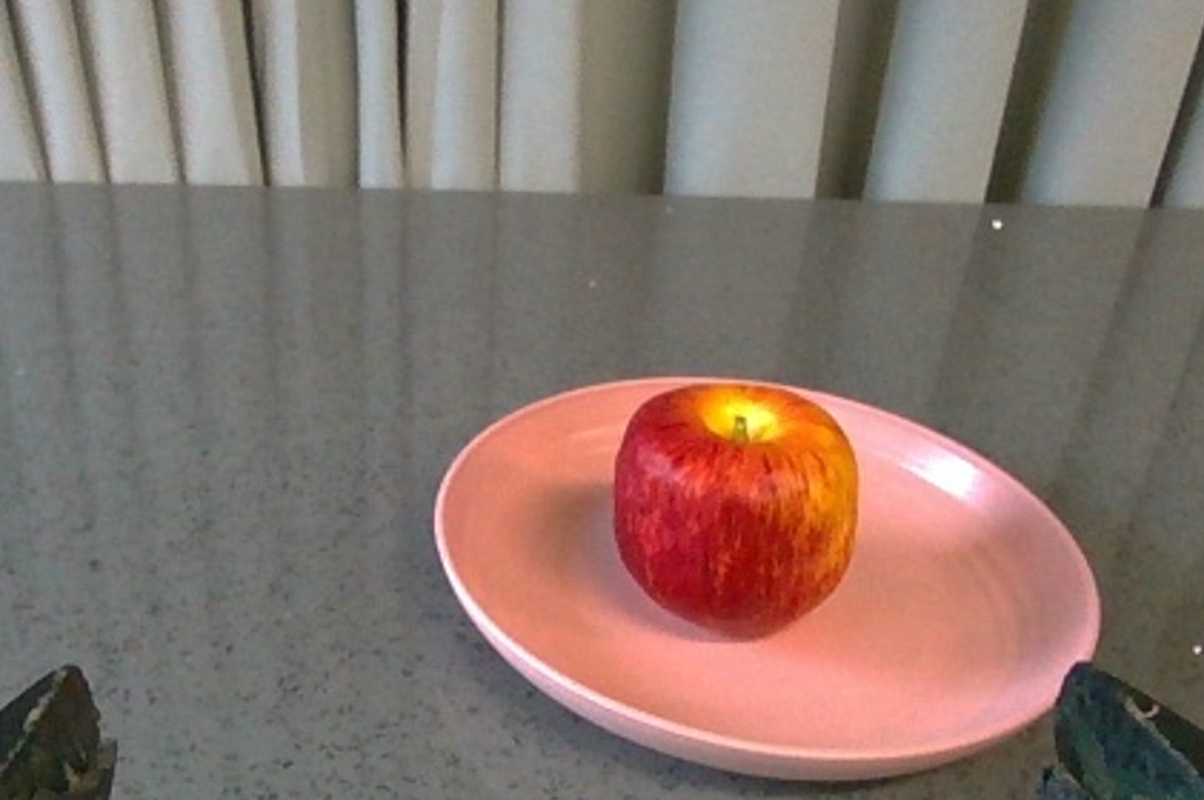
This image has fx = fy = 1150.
To reach the apple at (736, 481), does the plate at (942, 647) need to go left or right, judging by the image?
1) left
2) right
1)
On the screen, to get to the plate at (942, 647), which vertical direction does the apple at (736, 481) need to take?
1) down
2) up
1)
Is the measured width of the apple at (736, 481) below 50 millimeters?
1) No
2) Yes
1)
